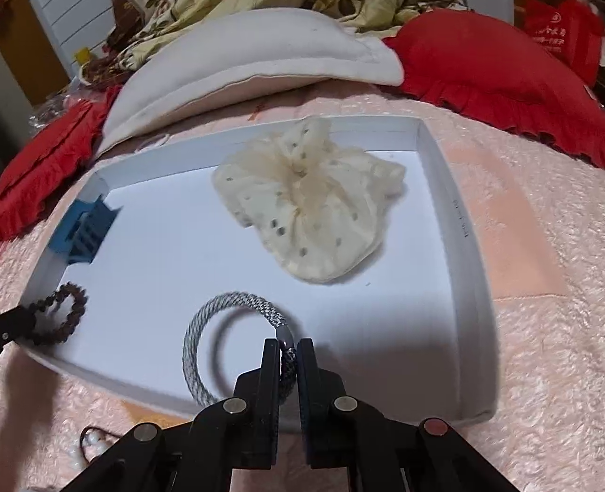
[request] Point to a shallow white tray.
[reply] x=464, y=242
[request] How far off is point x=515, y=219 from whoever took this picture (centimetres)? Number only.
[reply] 16.6
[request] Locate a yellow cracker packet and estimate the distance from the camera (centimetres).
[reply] Not found.
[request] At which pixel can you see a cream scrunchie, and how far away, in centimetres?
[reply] x=312, y=204, 16.1cm
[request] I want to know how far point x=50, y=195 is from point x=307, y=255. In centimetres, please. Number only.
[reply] 38.8
